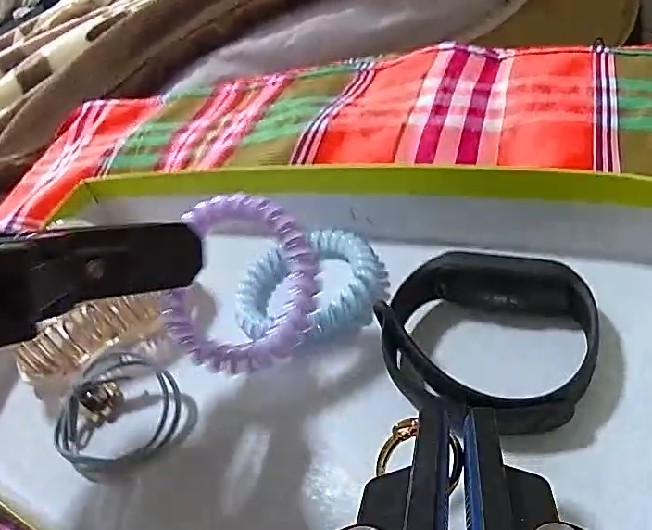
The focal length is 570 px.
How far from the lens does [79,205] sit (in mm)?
278

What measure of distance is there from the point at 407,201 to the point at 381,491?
0.123 m

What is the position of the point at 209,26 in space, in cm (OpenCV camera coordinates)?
(-12.1, -22.7, 51.3)

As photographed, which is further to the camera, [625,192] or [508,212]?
[508,212]

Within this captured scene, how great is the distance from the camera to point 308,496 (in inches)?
6.04

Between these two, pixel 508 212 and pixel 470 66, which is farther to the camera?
pixel 470 66

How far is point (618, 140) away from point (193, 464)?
20.1cm

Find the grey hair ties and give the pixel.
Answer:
[119,413]

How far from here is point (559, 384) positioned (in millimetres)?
148

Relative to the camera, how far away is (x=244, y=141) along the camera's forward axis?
29.4 cm

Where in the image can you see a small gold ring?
[396,437]

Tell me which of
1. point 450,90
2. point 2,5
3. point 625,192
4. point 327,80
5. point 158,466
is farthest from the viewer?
point 2,5

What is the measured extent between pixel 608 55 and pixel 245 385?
9.09 inches

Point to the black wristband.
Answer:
(501, 334)

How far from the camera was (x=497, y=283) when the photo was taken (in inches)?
6.44

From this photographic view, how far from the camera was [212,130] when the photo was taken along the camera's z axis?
0.328 m

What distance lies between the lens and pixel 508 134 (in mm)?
229

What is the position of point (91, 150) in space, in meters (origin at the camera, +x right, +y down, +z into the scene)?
(-0.167, -0.079, 0.372)

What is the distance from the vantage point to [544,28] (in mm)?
645

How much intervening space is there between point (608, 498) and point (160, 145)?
30.6 cm
